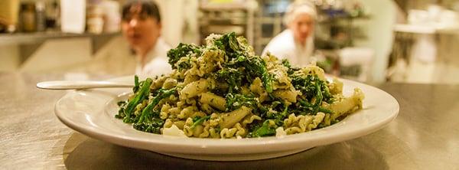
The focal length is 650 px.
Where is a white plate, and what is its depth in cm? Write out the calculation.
Location: (117, 132)
Opposite edges: (57, 116), (388, 122)
Size in the image = √((388 − 57)² + (122 − 116)²) = 331 px
Real size ≈ 25.0 cm
Distance from the camera = focal length × real size / size in the image = 650 × 25.0 / 331 = 49.1 cm
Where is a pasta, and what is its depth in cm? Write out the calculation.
Location: (235, 95)
Opposite edges: (120, 102), (363, 95)
Size in the image = √((363 − 120)² + (102 − 95)²) = 243 px
Real size ≈ 21.1 cm
Distance from the camera = focal length × real size / size in the image = 650 × 21.1 / 243 = 56.4 cm
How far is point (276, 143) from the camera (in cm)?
45.6
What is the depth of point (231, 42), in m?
0.59
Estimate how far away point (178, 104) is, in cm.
56.0
